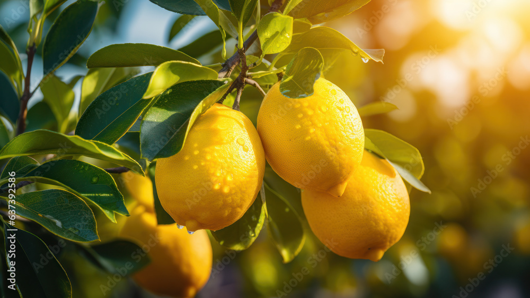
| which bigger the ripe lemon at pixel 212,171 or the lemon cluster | the lemon cluster |
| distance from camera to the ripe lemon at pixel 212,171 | 237 mm |
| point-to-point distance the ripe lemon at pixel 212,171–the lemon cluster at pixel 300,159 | 55 mm |
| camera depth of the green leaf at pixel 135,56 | 273 mm |
